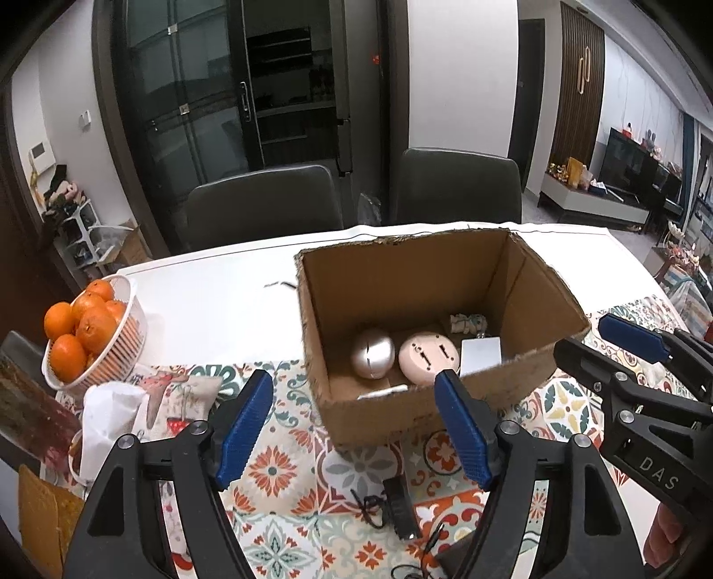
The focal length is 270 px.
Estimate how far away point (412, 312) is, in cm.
32.9
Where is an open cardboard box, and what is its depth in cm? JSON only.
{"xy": [525, 374], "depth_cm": 18.4}
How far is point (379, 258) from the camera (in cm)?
26.0
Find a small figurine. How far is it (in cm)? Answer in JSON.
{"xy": [465, 324], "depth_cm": 32.7}
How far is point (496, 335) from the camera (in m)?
0.33
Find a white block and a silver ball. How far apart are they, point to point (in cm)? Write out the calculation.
White block: pixel (480, 354), depth ≈ 28.9 cm
Silver ball: pixel (373, 354), depth ≈ 29.4 cm
Difference across the image ≈ 12.5 cm
Depth difference = 29.4 - 28.9 = 0.5 cm
Total distance = √(difference across the image² + depth difference²) = √(12.5² + 0.5²) = 12.5 cm
